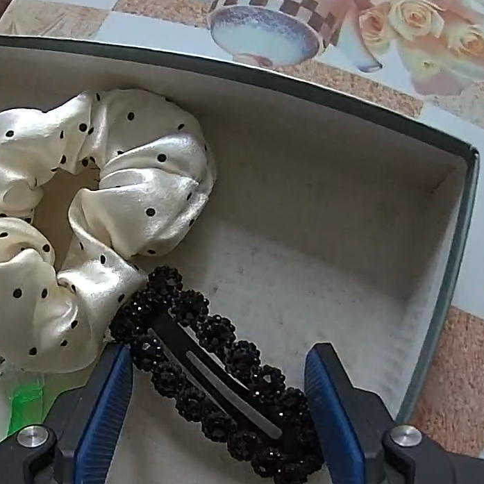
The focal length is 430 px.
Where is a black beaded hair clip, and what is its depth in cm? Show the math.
Pixel: (217, 382)
Edge pixels: (187, 419), (257, 348)
Span in the image = √((257 - 187)² + (419 - 348)²) = 100 px
Physical span ≈ 2.9 cm
Distance from the camera = focal length × physical span / span in the image = 430 × 2.9 / 100 = 12.5 cm
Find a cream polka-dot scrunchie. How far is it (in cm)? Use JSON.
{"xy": [44, 317], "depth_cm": 10.9}
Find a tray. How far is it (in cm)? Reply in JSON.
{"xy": [332, 223], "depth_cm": 12.9}
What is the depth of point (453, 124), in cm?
12.9
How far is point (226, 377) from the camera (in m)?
0.116
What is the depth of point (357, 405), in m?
0.086
